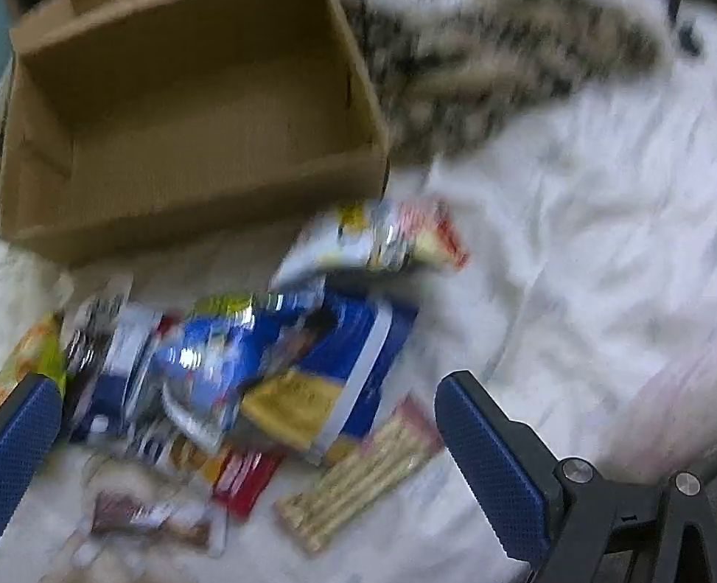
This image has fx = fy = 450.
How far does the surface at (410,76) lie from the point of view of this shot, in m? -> 0.335
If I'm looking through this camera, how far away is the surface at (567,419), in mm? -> 241
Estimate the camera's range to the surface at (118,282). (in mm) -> 297
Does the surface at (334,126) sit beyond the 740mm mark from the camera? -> no
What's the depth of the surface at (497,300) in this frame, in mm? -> 285
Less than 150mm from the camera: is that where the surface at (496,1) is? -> no
